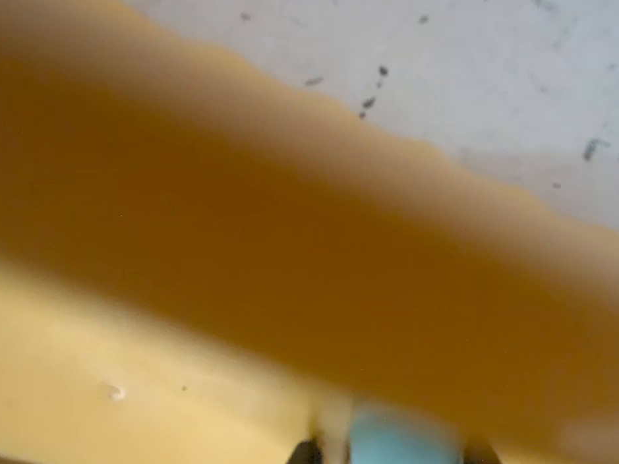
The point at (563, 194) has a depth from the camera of 7.3 centimetres.
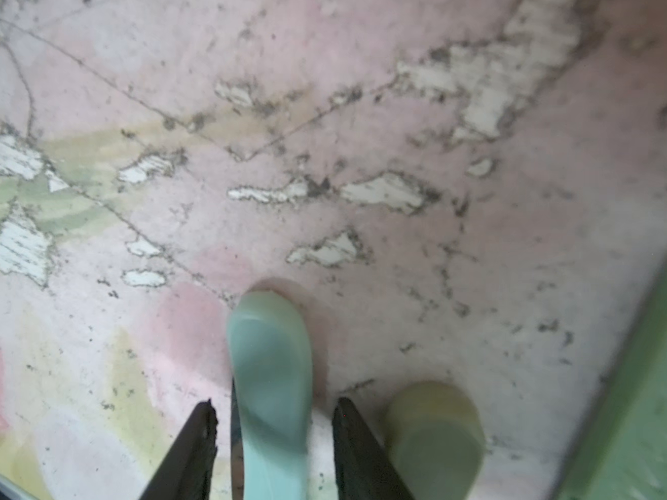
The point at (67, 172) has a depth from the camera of 8.6 centimetres.
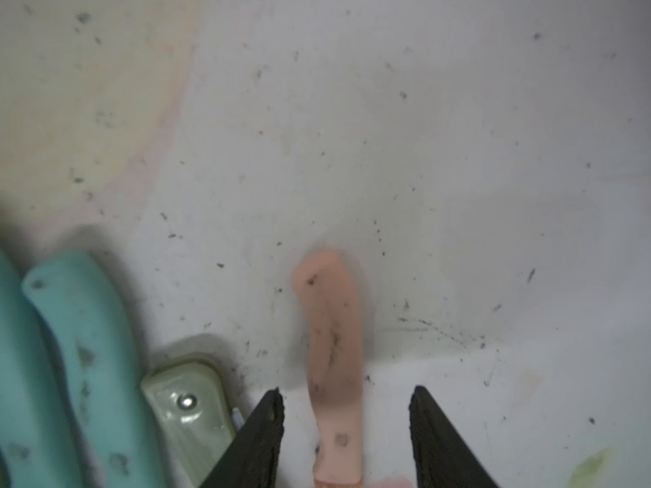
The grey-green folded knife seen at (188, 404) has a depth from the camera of 9.3 centimetres.
